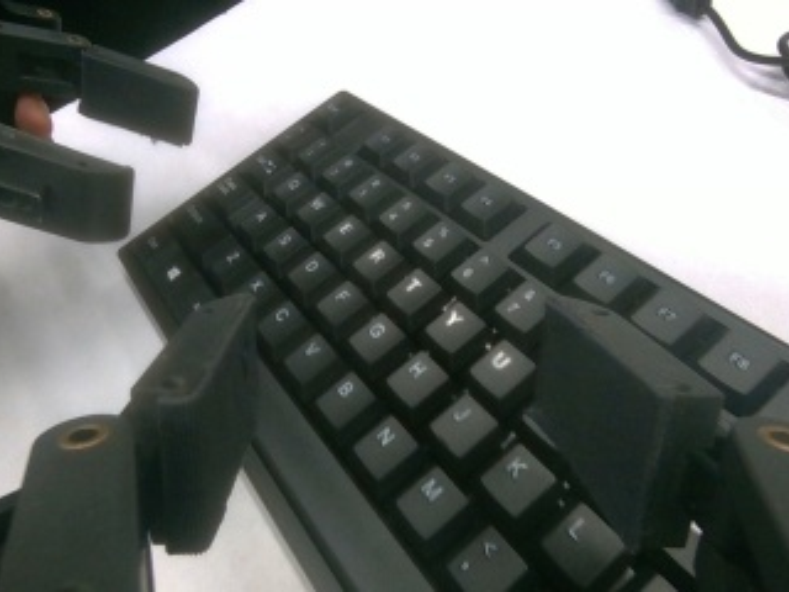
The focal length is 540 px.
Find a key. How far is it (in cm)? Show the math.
Location: (420, 358)
Edge pixels: (398, 396), (435, 363)
Size in the image = √((435 − 398)² + (396 − 363)²) = 50 px
Real size ≈ 1.4 cm
Depth = focal length × real size / size in the image = 540 × 1.4 / 50 = 15.1 cm
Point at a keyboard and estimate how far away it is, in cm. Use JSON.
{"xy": [292, 238], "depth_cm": 19.9}
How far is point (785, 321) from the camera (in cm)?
15.5
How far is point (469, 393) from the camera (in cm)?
15.0
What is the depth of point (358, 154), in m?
0.22
